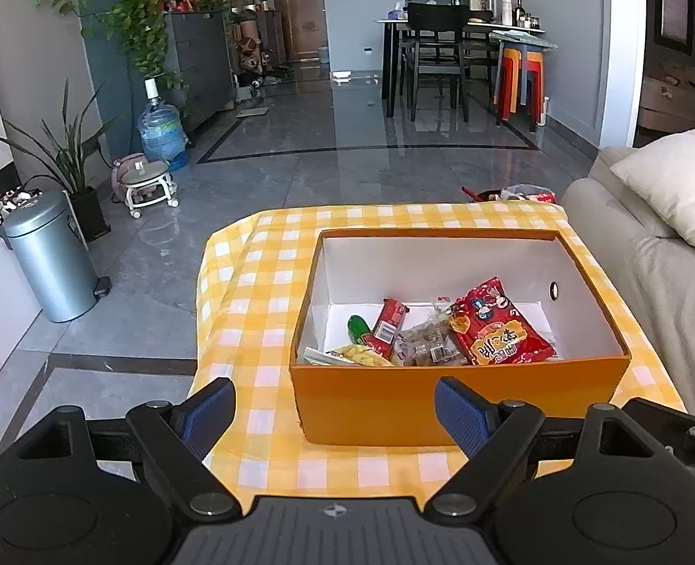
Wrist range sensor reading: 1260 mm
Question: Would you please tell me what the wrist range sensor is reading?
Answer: The wrist range sensor is reading 1260 mm.

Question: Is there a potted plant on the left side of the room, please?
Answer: Yes, there is a potted plant with long, thin leaves on the left.

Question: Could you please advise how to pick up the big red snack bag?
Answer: Please grip it gently by an edge so that the contents aren't crushed and the bag doesn't burst.

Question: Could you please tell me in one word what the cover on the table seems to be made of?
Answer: Fabric

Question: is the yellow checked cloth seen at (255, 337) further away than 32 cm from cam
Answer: Yes

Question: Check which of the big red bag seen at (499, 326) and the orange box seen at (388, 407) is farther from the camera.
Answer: The big red bag

